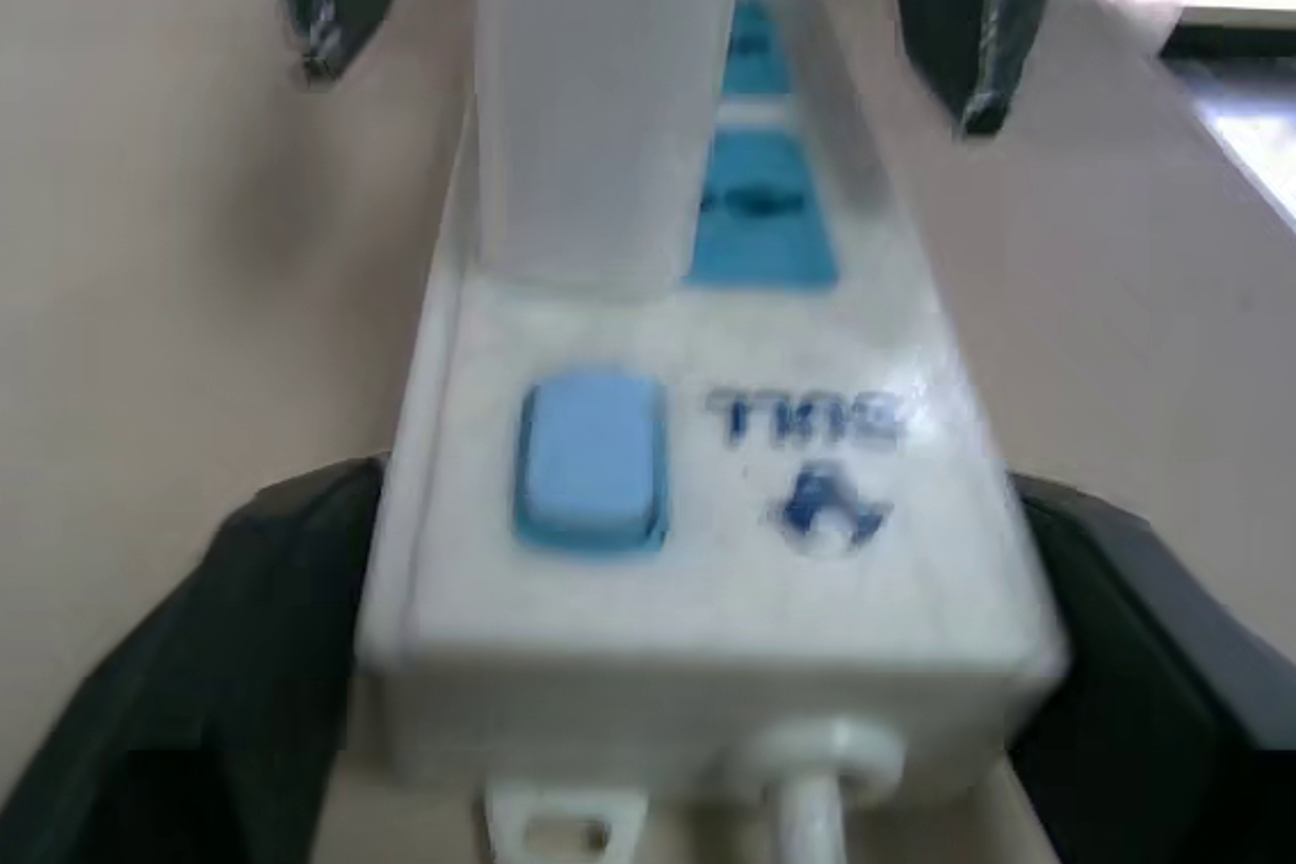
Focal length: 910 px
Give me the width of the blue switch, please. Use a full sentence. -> For the blue switch, the width is 1.3 centimeters.
